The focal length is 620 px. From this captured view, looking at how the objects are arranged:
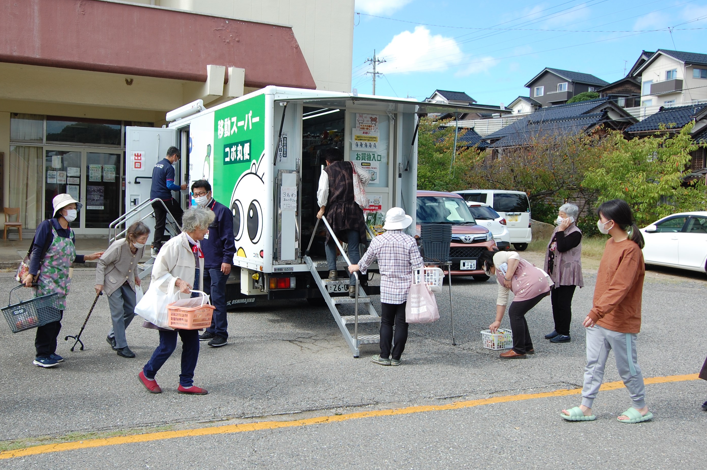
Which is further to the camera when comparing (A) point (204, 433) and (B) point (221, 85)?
(B) point (221, 85)

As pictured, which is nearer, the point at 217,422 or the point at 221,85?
the point at 217,422

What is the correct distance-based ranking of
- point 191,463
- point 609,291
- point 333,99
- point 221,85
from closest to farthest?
1. point 191,463
2. point 609,291
3. point 333,99
4. point 221,85

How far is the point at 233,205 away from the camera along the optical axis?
7924 mm

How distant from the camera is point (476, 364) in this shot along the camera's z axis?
257 inches

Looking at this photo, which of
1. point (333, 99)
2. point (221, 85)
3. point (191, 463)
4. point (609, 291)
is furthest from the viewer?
point (221, 85)

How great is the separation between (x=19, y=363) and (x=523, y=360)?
17.0 ft

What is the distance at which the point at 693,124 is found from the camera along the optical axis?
18627 mm

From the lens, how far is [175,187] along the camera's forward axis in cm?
990

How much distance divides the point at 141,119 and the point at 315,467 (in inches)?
584

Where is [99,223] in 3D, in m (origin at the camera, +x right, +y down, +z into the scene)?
(-6.92, -0.31, 16.78)

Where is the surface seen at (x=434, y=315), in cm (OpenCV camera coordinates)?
(79, 79, 608)

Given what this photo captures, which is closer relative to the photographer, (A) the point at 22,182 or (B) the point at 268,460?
(B) the point at 268,460

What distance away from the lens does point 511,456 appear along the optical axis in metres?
4.21

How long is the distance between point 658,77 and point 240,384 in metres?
54.8

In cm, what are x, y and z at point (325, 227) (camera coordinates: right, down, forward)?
(-35, -9, 767)

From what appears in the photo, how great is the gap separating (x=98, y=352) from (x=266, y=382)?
2081mm

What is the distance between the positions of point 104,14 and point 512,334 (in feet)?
36.7

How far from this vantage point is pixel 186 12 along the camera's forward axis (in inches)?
554

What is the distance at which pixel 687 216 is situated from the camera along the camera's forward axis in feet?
46.5

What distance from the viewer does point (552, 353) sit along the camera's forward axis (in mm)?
7095

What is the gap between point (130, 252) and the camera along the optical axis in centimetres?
636

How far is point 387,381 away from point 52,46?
10897mm
